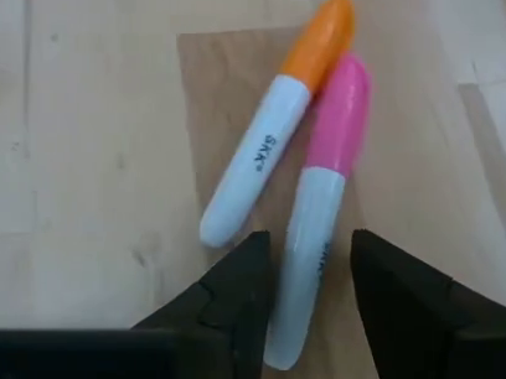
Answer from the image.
1. how wide the pink cap is in inches?
Close to 0.6 in.
2. Camera-to-pink cap range in inches?
The depth is 4.4 in.
3. The orange-capped marker at pixel (x=323, y=42) — depth in inches?
About 4.7 in.
